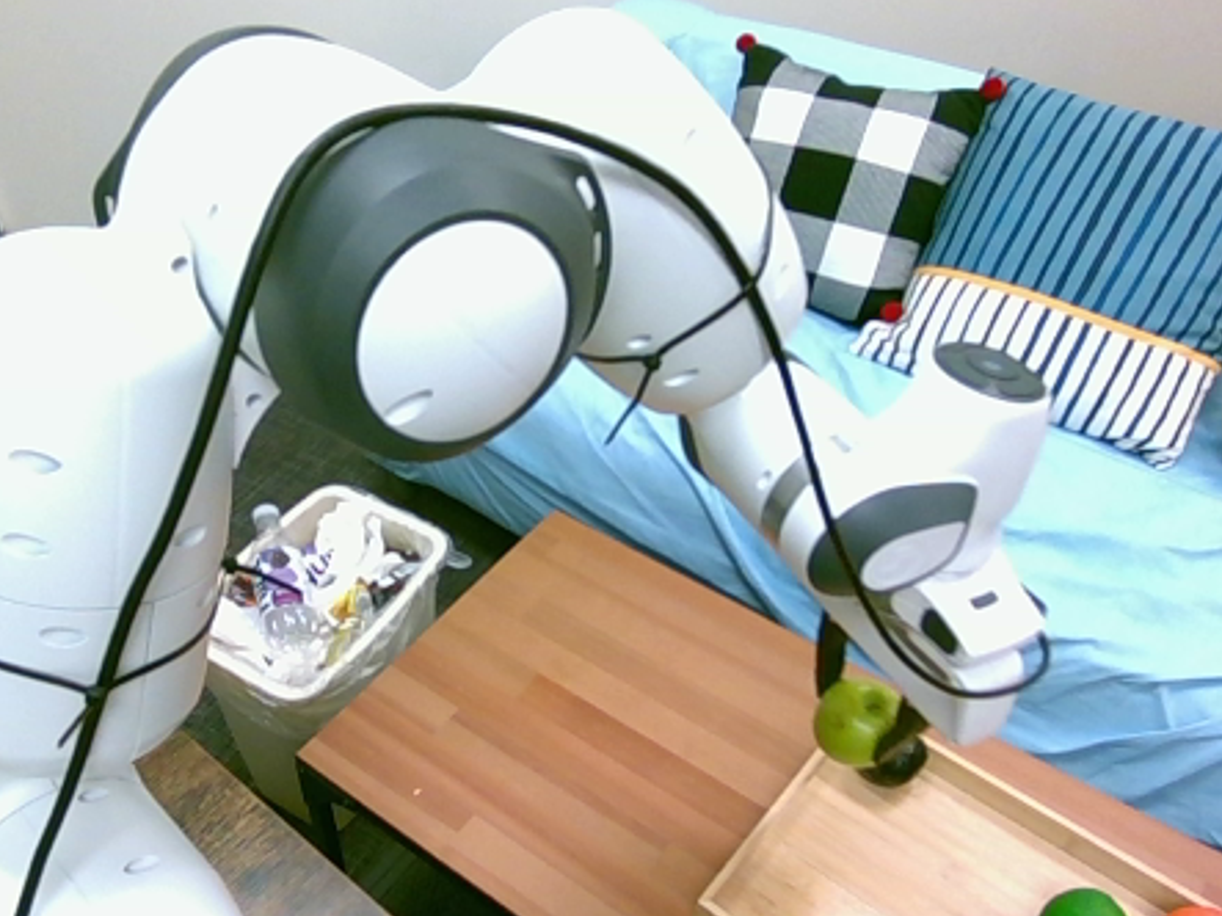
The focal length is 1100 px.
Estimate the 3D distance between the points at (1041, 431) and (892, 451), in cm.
9.6
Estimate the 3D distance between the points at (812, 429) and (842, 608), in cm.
22.2
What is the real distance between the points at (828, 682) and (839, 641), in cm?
4.8
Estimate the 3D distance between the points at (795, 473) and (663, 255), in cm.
26.5
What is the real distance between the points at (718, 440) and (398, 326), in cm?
41.6
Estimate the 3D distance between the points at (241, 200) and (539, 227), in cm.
9.9
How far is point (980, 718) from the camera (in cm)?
72.5
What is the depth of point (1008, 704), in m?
0.73
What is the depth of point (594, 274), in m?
0.36
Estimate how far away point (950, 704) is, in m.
0.74
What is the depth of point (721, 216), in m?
0.42
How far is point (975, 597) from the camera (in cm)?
70.7
